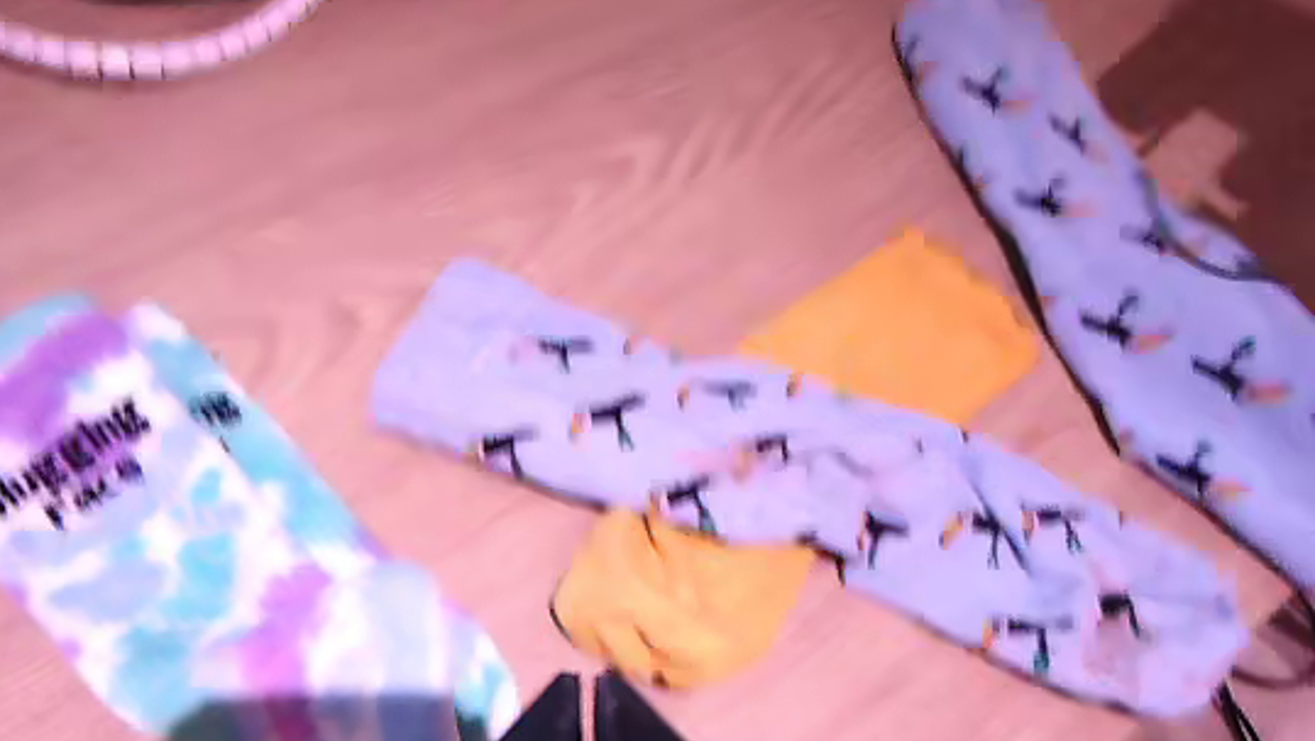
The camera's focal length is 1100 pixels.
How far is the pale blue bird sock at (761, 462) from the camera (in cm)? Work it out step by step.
Actual size ≈ 29.8 cm
Edge pixels: (408, 325), (1242, 649)
Size in the image = √((1242 − 408)² + (649 − 325)²) = 895 px
Distance = focal length × actual size ÷ size in the image = 1100 × 29.8 ÷ 895 = 36.6 cm
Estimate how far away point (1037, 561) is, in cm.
37.8
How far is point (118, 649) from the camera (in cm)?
32.8
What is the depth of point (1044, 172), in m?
0.453
